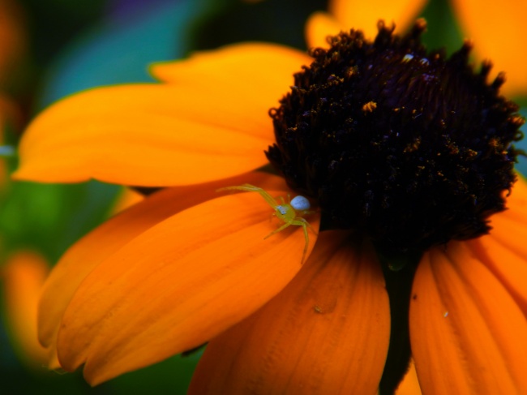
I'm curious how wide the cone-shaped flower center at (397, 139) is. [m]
0.016 metres
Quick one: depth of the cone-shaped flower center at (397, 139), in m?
0.065 metres
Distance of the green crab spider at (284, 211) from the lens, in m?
0.064 metres
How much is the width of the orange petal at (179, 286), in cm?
0.9 centimetres
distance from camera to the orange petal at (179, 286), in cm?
5.9 centimetres
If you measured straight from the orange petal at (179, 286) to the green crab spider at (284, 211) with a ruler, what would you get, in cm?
0.9 centimetres
